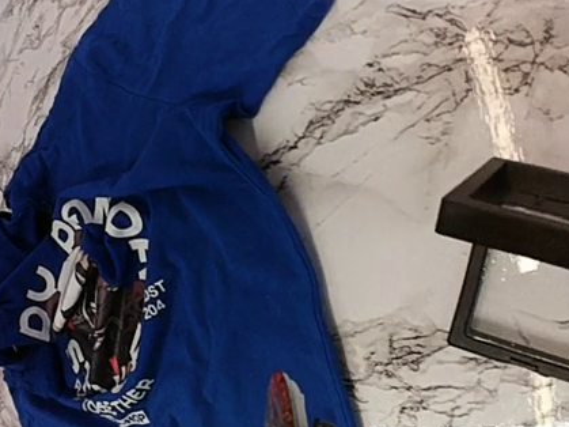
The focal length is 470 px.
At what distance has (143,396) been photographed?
0.308m

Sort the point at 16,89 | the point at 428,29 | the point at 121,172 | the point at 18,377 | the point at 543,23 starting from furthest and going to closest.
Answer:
the point at 16,89
the point at 18,377
the point at 121,172
the point at 428,29
the point at 543,23

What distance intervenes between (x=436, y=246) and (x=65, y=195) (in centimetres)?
26.3

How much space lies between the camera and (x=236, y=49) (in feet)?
0.841

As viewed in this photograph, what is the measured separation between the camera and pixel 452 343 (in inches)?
7.21

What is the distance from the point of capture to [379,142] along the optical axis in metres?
0.212

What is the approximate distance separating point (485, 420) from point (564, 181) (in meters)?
0.109

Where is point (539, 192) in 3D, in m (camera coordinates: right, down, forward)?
(0.097, -0.008, 0.160)

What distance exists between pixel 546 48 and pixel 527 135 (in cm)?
3.8

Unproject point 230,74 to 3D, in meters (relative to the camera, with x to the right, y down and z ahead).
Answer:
(-0.031, -0.080, 0.260)

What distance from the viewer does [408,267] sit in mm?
205

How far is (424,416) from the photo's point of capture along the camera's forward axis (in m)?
0.199

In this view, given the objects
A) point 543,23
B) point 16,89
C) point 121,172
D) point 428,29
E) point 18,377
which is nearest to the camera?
point 543,23

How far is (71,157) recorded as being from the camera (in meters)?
0.367

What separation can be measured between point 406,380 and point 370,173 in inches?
3.87

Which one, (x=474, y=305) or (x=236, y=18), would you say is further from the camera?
(x=236, y=18)

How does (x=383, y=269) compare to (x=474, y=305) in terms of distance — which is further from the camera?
(x=383, y=269)

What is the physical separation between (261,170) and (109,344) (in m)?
0.186

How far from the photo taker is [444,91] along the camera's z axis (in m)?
0.193

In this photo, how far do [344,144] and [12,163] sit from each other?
39.8cm

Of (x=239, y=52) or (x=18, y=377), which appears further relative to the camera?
(x=18, y=377)

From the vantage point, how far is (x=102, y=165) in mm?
334

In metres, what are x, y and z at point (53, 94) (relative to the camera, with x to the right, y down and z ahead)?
(-0.216, -0.111, 0.394)
